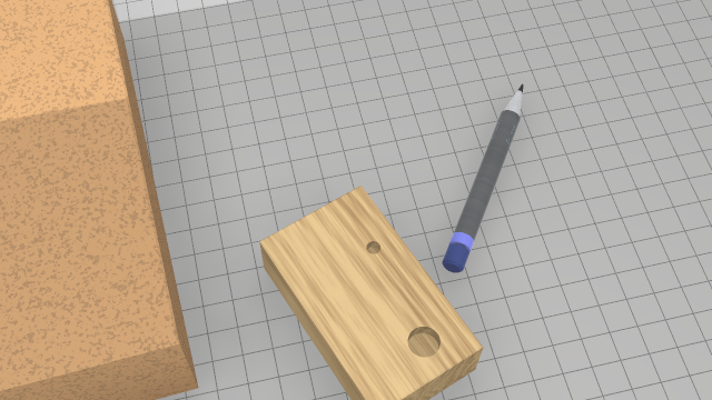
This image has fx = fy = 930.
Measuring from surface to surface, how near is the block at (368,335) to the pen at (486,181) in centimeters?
approx. 1.3 cm
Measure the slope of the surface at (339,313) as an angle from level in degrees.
approx. 0 deg
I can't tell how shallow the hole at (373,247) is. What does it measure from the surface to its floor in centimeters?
approx. 0.5 cm
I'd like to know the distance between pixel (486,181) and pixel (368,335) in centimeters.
approx. 8.7 cm
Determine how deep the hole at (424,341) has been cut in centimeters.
approx. 0.6 cm
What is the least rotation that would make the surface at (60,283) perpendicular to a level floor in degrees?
approx. 90 deg
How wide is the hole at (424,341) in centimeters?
approx. 1.1 cm
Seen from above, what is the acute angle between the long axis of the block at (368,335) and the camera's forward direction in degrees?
approx. 34 deg
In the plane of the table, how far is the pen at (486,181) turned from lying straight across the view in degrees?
approx. 68 deg
